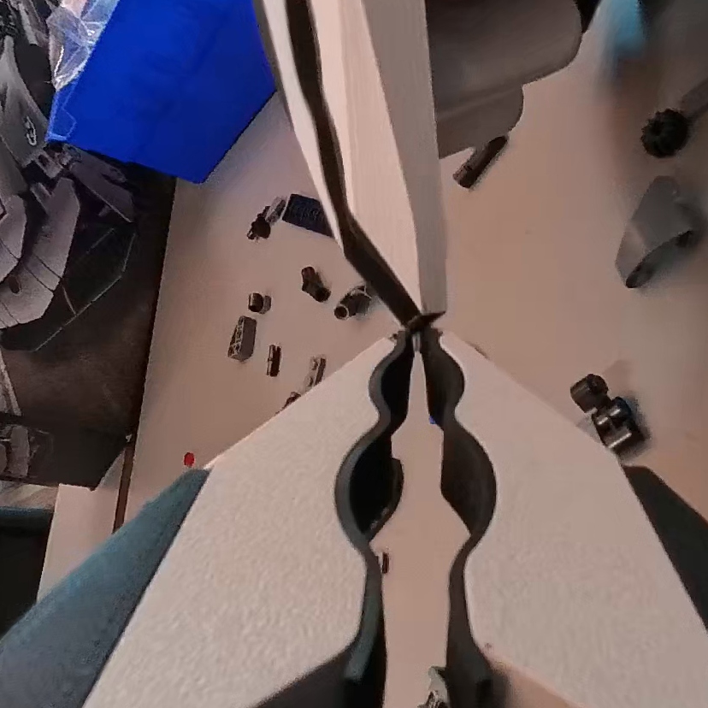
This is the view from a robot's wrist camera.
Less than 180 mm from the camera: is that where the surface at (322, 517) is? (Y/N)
Y
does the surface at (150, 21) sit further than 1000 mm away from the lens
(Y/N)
N
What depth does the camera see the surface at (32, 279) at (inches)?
about 19.9 in
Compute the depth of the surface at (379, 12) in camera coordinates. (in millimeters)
about 130 mm
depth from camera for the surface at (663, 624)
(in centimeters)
about 6.8 cm
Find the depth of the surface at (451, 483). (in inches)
about 4.1 in
